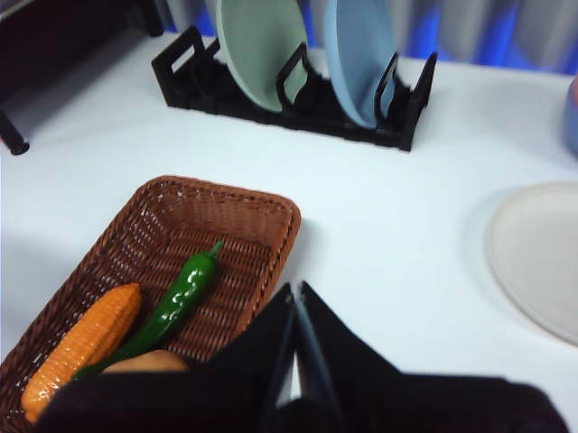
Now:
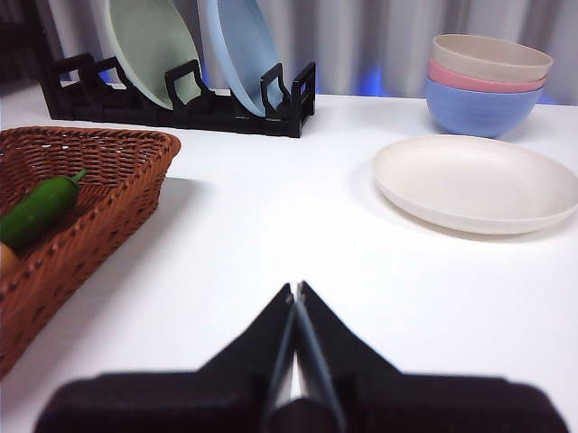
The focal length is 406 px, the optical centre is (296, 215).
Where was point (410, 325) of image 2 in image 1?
out of view
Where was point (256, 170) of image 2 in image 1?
[366, 206]
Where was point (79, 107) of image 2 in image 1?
[193, 99]
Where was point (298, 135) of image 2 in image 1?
[409, 147]
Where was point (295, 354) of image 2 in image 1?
on the gripper
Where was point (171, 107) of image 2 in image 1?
[280, 109]
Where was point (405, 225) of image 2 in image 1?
[514, 314]
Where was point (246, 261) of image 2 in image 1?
hidden
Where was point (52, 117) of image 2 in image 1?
[168, 104]
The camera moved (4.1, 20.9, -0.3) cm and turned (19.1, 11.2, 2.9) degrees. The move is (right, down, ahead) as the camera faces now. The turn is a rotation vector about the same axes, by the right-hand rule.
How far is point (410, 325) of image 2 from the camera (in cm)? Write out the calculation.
Same point in image 1: out of view, so can't triangulate
Depth by eye: about 28.1 cm
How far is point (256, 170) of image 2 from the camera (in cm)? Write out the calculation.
Same point in image 1: (366, 206)
Lens distortion: small
Corrected for the turn = (366, 206) rotated by (-19.1, -11.2, -2.9) degrees = (290, 343)
Disparity in y = 343 - 170 = 173 px
Pixels from centre = 343 - 215 = 128 px
Depth = (focal length * move down - pixels from centre * move ahead) / disparity = (406 * 20.9 - 128 * (-0.3)) / 173 = (8485.4 - (-38.4)) / 173 = 8523.8 / 173 = 49.3 cm
